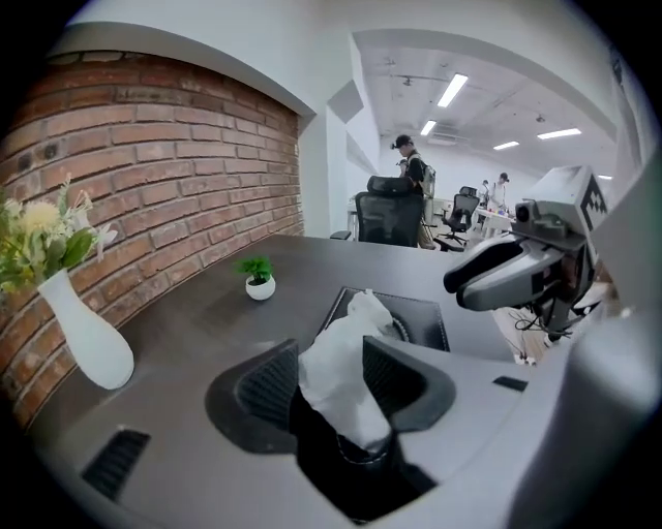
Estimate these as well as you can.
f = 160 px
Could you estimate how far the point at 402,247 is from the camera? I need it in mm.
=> Depth: 578 mm.
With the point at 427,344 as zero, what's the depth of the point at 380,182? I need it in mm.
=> by 983 mm
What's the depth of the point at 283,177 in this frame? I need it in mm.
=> That's 773 mm.
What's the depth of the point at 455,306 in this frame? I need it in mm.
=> About 284 mm from the camera.
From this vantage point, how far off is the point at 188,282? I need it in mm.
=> Approximately 369 mm.
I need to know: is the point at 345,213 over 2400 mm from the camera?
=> no
